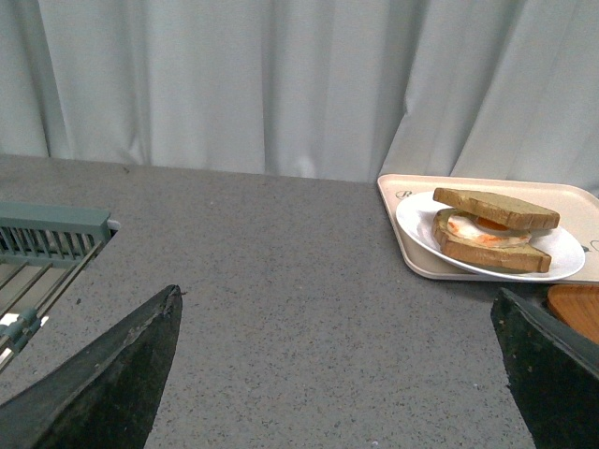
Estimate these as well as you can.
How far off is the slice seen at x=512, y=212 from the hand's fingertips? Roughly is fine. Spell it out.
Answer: Forty-one centimetres.
